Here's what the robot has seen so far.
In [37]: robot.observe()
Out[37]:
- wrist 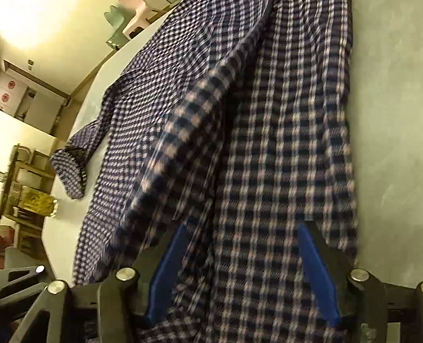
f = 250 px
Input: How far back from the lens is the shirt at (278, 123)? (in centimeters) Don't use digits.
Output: Twenty-one centimetres.
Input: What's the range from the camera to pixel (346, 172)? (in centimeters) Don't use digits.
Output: Fifteen centimetres.
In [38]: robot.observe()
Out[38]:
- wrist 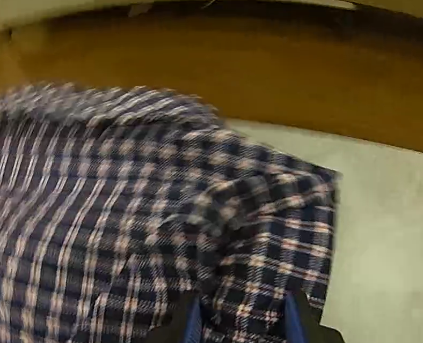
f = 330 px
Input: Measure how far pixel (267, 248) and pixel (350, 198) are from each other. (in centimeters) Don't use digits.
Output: Five centimetres.
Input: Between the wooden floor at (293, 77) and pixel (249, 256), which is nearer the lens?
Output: Pixel (249, 256).
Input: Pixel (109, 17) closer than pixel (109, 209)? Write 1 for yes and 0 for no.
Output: 0
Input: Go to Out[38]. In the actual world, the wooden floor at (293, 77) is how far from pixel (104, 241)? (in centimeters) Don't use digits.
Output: Ninety centimetres.
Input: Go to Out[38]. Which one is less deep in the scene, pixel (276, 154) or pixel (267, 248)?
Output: Pixel (267, 248).
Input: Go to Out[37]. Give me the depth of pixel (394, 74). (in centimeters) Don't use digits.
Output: Fifteen centimetres.
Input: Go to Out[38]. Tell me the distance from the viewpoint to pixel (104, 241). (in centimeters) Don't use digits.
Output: Sixteen centimetres.
